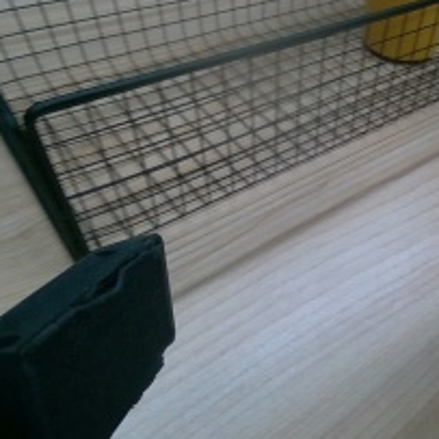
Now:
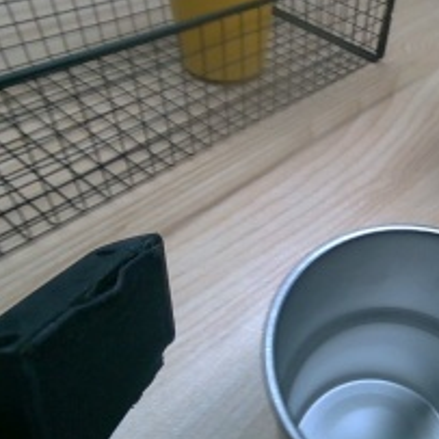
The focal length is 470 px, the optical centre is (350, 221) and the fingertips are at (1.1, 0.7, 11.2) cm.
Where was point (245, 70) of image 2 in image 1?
[421, 56]
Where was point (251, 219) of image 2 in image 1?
[437, 193]
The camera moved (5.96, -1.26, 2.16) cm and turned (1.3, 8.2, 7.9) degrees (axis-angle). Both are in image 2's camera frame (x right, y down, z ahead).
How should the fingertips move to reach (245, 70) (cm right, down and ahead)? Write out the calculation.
In image 1: (421, 56)
Lens distortion: small
Without the rotation = (421, 56) rotated by (-1.3, -8.2, -7.9) degrees = (331, 66)
Disparity in x = 331 − 245 = 86 px
Pixels from centre = 331 − 350 = -19 px
Depth = (focal length × move right − pixels from centre × move ahead) ÷ disparity = (470 × 5.96 − (-19) × 2.16) ÷ 86 = (2801.2 − (-41.04)) ÷ 86 = 2842.24 ÷ 86 = 33.0 cm
Right of the camera = (x − centre x) × depth ÷ focal length = (245 − 350) × 33.0 ÷ 470 = -7.4 cm
Down from the camera = (y − centre y) × depth ÷ focal length = (70 − 221) × 33.0 ÷ 470 = -10.6 cm
From the fingertips = (right, down, depth) − fingertips = (-7.4, -10.6, 33.0) − (1.1, 0.7, 11.2) = (-8.5, -11.3, 21.8) cm
Between the fingers? no
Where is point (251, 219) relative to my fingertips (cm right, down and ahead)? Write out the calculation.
In image 1: (437, 193)
Lens distortion: small
Without the rotation = (437, 193) rotated by (-1.3, -8.2, -7.9) degrees = (365, 197)
Disparity in x = 365 − 251 = 114 px
Pixels from centre = 365 − 350 = 15 px
Depth = (focal length × move right − pixels from centre × move ahead) ÷ disparity = (470 × 5.96 − 15 × 2.16) ÷ 114 = (2801.2 − 32.4) ÷ 114 = 2768.8 ÷ 114 = 24.3 cm
Right of the camera = (x − centre x) × depth ÷ focal length = (251 − 350) × 24.3 ÷ 470 = -5.1 cm
Down from the camera = (y − centre y) × depth ÷ focal length = (219 − 221) × 24.3 ÷ 470 = -0.1 cm
From the fingertips = (right, down, depth) − fingertips = (-5.1, -0.1, 24.3) − (1.1, 0.7, 11.2) = (-6.2, -0.8, 13.1) cm
Between the fingers? no
